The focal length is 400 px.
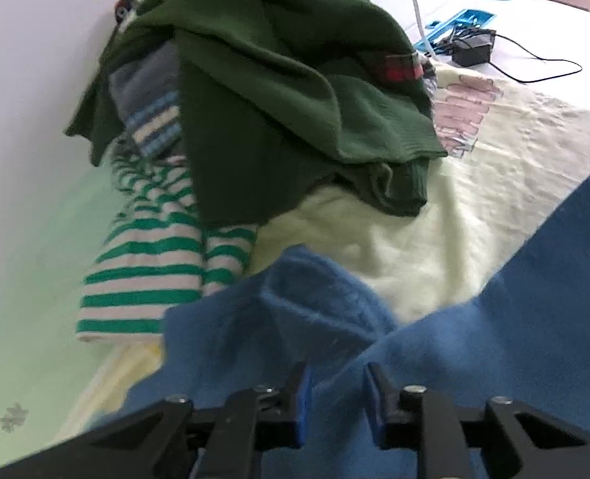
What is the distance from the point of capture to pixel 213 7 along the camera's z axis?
0.806 ft

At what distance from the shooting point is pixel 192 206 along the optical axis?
0.27 meters

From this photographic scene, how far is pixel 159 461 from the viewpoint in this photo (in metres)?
0.07

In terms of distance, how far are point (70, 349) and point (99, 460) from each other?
0.839 feet

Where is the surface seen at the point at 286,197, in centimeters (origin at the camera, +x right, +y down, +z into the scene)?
(-0.6, -2.9, 27.9)

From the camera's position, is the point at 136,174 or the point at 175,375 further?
the point at 136,174

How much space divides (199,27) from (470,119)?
0.771 feet

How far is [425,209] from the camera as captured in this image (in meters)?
0.27

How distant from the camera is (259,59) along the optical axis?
24.1 centimetres

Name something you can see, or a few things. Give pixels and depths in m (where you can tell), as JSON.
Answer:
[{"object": "white worktop", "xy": [582, 31], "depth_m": 0.639}, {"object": "bed", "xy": [501, 187], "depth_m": 0.262}, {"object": "green sweater", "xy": [292, 80], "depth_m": 0.244}, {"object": "blue garment", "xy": [565, 304]}]

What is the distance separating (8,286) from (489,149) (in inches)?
18.85

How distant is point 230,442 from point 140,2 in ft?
1.12

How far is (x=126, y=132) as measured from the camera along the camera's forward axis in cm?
29.4

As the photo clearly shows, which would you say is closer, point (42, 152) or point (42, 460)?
point (42, 460)

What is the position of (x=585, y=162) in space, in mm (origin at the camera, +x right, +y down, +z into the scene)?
(230, -68, 255)

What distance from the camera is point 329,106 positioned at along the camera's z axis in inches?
9.33

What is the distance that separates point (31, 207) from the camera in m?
0.37
